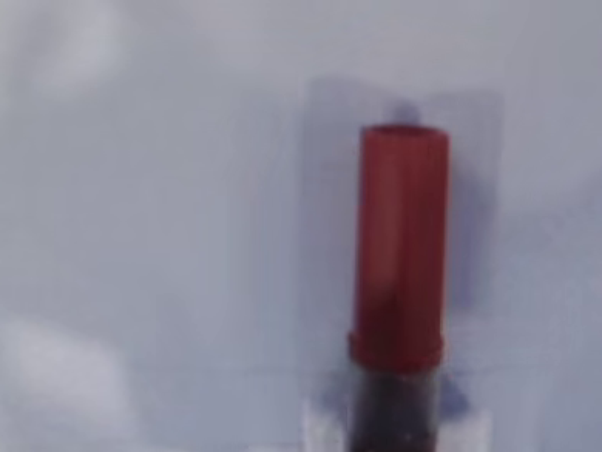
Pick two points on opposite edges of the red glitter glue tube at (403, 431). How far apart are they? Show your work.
Physical size ≈ 1.3 cm
Edges: (349, 430), (435, 433)
Apparent size = √((435 - 349)² + (433 - 430)²) = 86 px
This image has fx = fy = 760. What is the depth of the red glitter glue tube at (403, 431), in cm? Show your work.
Depth = focal length × physical size / apparent size = 760 × 1.3 / 86 = 11.5 cm
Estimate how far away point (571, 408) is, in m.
0.123
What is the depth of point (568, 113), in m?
0.104
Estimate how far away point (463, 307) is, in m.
0.116
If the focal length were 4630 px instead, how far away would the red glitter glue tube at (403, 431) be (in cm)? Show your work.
Depth = focal length × physical size / apparent size = 4630 × 1.3 / 86 = 70.0 cm
